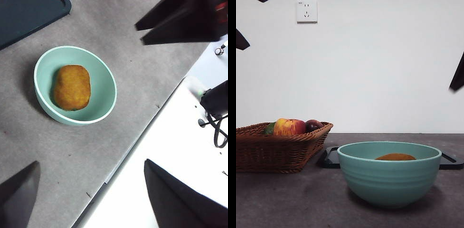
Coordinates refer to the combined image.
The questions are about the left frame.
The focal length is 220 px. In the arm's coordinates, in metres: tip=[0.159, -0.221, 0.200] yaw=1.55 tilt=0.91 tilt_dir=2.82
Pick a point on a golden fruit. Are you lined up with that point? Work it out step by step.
Golden fruit: at (73, 87)
Going straight down, the gripper lands at: (41, 202)
Error right in the image ≈ 0.019 m
Error up in the image ≈ 0.146 m
Image right, in the arm's axes = (cos(yaw), sin(yaw)) = (cos(1.55), sin(1.55)) = (0.021, 1.000)
Image up, in the arm's axes = (-sin(yaw), cos(yaw)) = (-1.000, 0.021)
Move = error right × image right + error up × image up = 0.019 × (0.021, 1.000) + 0.146 × (-1.000, 0.021) = (-0.146, 0.022) m
New position = tip + move = (0.159, -0.221) + (-0.146, 0.022) = (0.013, -0.199) m
Distance to move = √((-0.146)² + 0.022²) = 0.148 m
Lined up (within 0.02 m)? 0.148 ≥ 0.02, so no
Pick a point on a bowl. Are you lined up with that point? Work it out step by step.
Bowl: at (43, 70)
Going straight down, the gripper lands at: (41, 202)
Error right in the image ≈ -0.024 m
Error up in the image ≈ 0.168 m
Image right, in the arm's axes = (cos(yaw), sin(yaw)) = (cos(1.55), sin(1.55)) = (0.021, 1.000)
Image up, in the arm's axes = (-sin(yaw), cos(yaw)) = (-1.000, 0.021)
Move = error right × image right + error up × image up = -0.024 × (0.021, 1.000) + 0.168 × (-1.000, 0.021) = (-0.169, -0.020) m
New position = tip + move = (0.159, -0.221) + (-0.169, -0.020) = (-0.010, -0.241) m
Distance to move = √((-0.169)² + (-0.020)²) = 0.170 m
Lined up (within 0.02 m)? 0.170 ≥ 0.02, so no
